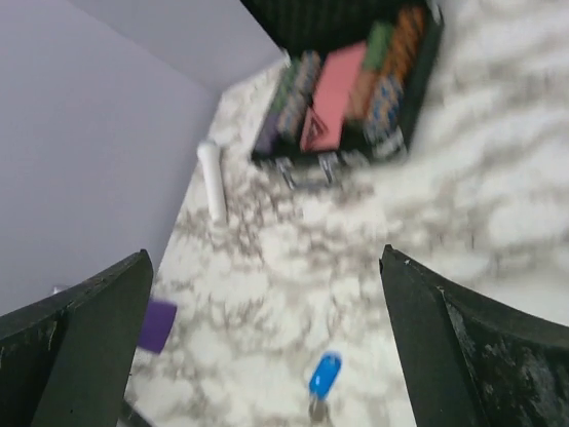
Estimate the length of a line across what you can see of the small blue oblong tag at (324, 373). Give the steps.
Physical span ≈ 4.9 cm
Edges: (314, 396), (335, 353)
Span in pixels = sqrt((335 - 314)^2 + (396 - 353)^2) = 48 px
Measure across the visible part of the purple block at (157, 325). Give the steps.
Physical span ≈ 8.6 cm
Edges: (150, 350), (164, 301)
Span in pixels = sqrt((164 - 150)^2 + (350 - 301)^2) = 51 px
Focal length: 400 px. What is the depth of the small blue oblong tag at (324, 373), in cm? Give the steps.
Depth = focal length * physical span / span in pixels = 400 * 4.9 / 48 = 40.8 cm
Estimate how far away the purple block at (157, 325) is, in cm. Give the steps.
Depth = focal length * physical span / span in pixels = 400 * 8.6 / 51 = 67.5 cm
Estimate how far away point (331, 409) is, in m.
0.41
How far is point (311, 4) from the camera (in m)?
0.61
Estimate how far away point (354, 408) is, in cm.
38.6
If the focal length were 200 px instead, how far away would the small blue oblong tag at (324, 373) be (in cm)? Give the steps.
Depth = focal length * physical span / span in pixels = 200 * 4.9 / 48 = 20.4 cm
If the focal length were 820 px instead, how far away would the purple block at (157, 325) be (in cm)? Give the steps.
Depth = focal length * physical span / span in pixels = 820 * 8.6 / 51 = 138.3 cm
